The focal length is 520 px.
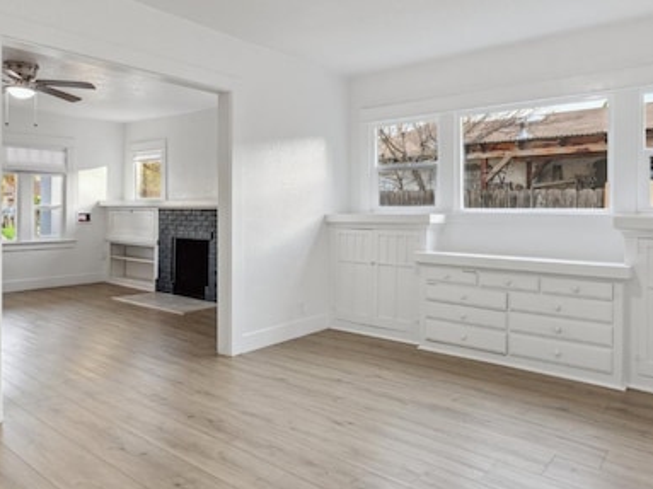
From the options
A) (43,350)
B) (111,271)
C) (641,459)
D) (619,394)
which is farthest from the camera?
(111,271)

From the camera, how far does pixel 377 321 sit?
528cm

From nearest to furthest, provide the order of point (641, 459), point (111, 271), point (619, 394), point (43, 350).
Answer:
point (641, 459), point (619, 394), point (43, 350), point (111, 271)

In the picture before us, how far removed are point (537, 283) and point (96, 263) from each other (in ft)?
23.7

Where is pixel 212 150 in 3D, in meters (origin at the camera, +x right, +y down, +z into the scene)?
(-1.71, -1.42, 7.63)

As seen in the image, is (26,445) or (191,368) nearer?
(26,445)

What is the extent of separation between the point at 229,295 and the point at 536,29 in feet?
11.3

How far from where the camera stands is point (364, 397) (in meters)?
3.62

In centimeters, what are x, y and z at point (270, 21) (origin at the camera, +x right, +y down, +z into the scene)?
(-45, -179, 399)

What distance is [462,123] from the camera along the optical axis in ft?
16.6

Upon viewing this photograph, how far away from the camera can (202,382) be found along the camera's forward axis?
3908mm

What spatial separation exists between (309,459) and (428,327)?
2.31 metres

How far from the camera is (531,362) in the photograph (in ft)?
13.9

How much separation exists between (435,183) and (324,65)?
1.69 metres

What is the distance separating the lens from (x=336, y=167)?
567 cm

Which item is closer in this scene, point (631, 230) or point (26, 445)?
point (26, 445)

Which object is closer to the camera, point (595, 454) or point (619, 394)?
point (595, 454)

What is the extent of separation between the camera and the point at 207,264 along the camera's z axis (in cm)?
746

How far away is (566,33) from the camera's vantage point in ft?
13.9

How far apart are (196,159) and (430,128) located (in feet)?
13.3

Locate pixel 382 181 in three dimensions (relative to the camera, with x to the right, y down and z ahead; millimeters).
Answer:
(622, -711, 5689)

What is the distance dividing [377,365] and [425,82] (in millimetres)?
2841

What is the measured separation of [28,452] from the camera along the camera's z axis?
9.16 ft
